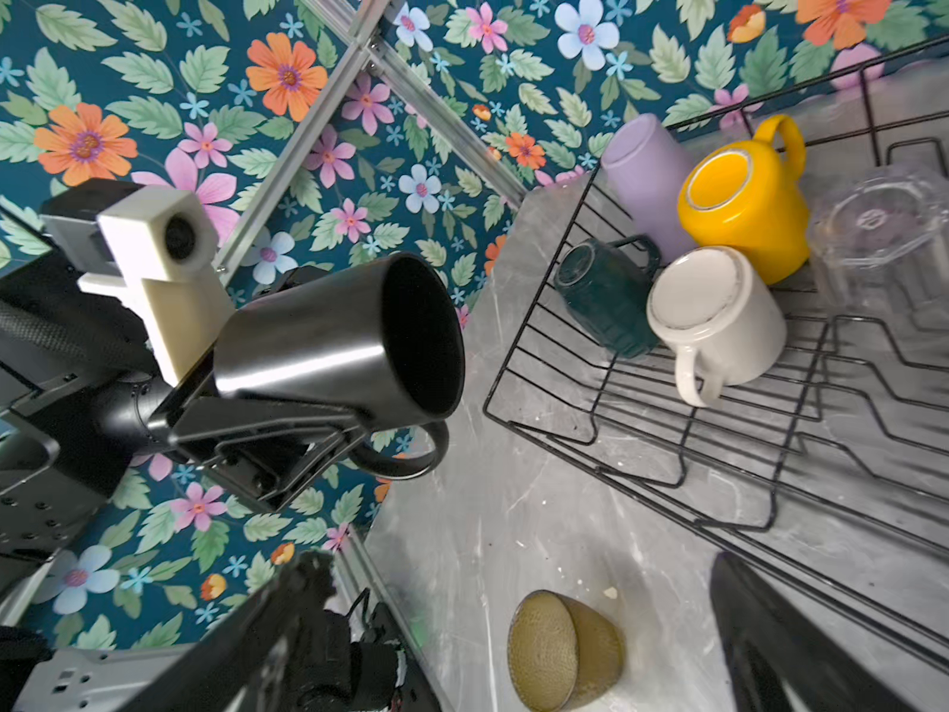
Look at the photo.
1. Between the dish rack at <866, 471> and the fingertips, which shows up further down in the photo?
The fingertips.
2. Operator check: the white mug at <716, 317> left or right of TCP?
right
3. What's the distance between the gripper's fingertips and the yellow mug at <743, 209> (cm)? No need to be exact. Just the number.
30
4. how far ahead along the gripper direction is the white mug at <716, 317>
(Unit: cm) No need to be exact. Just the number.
20
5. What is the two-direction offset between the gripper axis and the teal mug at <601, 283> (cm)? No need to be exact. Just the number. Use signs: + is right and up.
[9, -3]
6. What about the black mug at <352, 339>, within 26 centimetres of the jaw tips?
Yes.
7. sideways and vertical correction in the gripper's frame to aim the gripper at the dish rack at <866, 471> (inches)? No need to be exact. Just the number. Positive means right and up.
[10, -4]
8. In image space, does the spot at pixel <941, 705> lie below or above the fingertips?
Below.
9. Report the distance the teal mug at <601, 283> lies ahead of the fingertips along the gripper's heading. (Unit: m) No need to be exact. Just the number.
0.29
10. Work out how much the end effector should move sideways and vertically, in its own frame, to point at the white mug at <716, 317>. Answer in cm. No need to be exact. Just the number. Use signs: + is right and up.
[15, -3]
